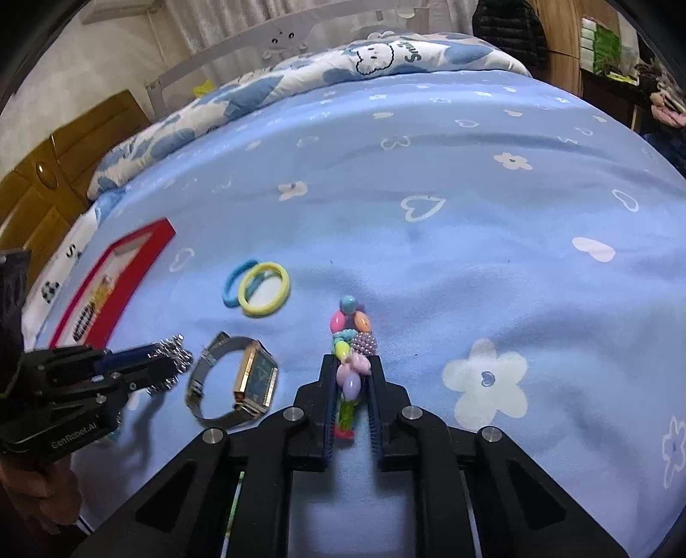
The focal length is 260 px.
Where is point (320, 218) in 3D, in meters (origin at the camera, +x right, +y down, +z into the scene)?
(-0.024, -0.065, 0.220)

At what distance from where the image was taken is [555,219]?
15.7cm

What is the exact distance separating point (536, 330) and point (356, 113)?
0.463 metres

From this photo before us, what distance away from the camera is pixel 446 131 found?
28.8 centimetres

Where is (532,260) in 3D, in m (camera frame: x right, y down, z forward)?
(0.117, -0.021, 0.137)

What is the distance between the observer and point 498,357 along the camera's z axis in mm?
104

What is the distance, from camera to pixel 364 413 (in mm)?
110

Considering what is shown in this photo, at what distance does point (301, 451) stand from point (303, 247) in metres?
0.160

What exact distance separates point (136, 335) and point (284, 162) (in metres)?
0.283

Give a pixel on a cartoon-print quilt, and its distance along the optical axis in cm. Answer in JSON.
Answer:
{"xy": [300, 77], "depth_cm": 67.5}

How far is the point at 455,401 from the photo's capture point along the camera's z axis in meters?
0.100

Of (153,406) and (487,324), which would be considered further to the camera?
(153,406)

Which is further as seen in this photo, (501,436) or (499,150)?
(499,150)

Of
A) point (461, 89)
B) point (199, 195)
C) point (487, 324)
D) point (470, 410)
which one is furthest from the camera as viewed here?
point (461, 89)

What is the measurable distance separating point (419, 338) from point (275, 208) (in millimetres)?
200

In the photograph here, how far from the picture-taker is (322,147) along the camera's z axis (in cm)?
32.7

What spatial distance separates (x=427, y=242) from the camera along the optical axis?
0.559 ft

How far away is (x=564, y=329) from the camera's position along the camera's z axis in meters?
0.099
